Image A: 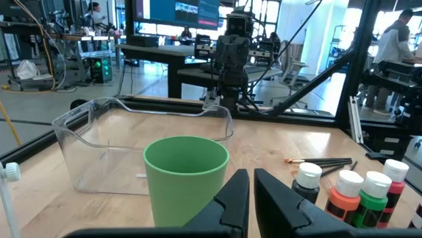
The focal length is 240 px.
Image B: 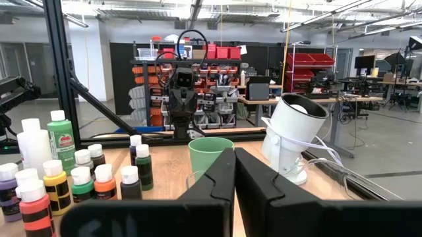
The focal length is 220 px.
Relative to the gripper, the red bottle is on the left.
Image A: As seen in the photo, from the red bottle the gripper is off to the left.
